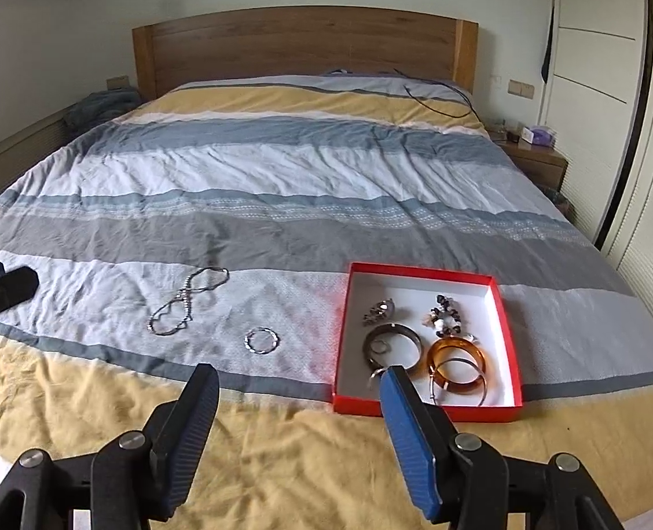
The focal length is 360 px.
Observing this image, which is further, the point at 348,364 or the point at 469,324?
the point at 469,324

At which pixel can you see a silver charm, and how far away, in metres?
[382, 310], 0.446 metres

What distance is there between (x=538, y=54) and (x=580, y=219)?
97.7cm

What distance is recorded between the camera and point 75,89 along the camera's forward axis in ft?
5.26

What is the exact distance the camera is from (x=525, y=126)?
178.4 cm

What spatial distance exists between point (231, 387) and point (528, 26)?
220.3cm

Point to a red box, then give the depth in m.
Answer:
[423, 275], 0.477 m

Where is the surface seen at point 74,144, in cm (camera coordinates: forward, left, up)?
(105.1, 94.3, 47.3)

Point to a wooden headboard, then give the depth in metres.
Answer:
(303, 42), 1.564 metres

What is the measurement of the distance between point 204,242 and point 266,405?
32.4 centimetres

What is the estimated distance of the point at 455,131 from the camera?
4.139ft

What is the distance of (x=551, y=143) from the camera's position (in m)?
1.61

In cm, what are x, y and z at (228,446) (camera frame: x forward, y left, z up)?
(31.1, 9.4, -17.9)

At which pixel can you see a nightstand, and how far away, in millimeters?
[538, 154], 1516 millimeters

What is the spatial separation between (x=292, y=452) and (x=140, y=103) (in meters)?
2.06

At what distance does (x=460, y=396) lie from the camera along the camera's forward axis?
14.30 inches

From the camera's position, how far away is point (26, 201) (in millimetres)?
732

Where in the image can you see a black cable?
(443, 114)

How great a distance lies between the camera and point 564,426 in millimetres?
316

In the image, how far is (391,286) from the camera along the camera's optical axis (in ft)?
1.62

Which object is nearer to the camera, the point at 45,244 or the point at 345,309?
the point at 345,309

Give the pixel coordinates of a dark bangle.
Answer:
(393, 342)
